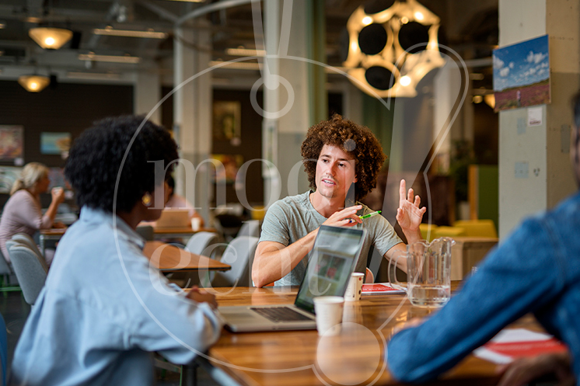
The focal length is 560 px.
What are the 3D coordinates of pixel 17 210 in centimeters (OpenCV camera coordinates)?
(-280, 18, 573)

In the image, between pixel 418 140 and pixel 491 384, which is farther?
pixel 418 140

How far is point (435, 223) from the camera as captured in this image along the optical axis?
34.4ft

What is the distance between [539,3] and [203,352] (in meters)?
3.92

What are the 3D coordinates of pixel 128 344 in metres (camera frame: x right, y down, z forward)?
(-0.39, 0.37, 1.36)

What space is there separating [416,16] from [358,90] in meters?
9.69

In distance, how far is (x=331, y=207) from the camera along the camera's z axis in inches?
102

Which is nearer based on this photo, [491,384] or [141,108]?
[491,384]

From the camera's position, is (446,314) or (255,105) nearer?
(446,314)

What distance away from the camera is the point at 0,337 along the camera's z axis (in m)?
1.67

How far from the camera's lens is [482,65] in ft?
39.6

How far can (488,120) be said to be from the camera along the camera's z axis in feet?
49.6

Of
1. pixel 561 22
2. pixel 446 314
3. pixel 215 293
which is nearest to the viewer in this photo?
pixel 446 314

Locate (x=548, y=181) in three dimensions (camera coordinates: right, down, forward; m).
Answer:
(1.90, -0.09, 4.10)

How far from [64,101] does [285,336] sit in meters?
15.3

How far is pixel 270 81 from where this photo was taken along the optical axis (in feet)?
25.8

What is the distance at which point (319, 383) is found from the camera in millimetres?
1129

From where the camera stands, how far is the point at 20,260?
135 inches

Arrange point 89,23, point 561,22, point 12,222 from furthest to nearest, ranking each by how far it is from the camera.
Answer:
point 89,23 > point 12,222 > point 561,22

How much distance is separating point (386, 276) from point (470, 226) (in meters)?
5.30

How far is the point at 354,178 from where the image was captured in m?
2.67

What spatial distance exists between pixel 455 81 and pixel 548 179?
9.33 m

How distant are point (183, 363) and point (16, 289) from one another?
4.58m
